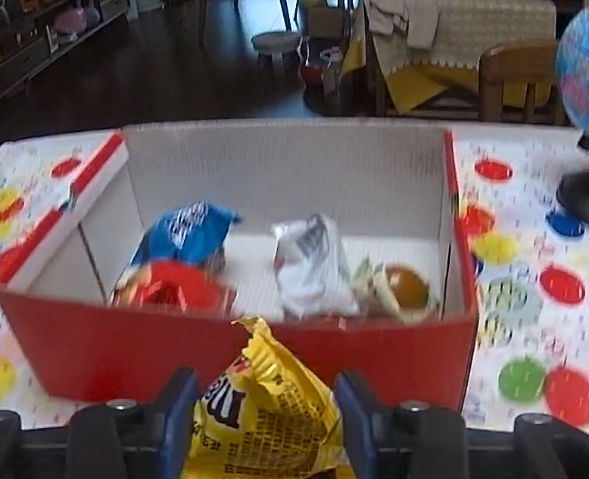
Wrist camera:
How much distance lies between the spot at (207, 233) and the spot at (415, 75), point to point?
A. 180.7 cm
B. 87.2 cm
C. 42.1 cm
A.
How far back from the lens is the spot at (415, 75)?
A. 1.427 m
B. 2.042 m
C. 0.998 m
B.
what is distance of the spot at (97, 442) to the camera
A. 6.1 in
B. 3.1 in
B.
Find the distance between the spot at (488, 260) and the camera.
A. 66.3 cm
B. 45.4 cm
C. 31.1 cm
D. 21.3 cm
B.
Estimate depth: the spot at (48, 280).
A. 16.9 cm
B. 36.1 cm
B.
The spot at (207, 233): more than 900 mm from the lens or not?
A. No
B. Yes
A.
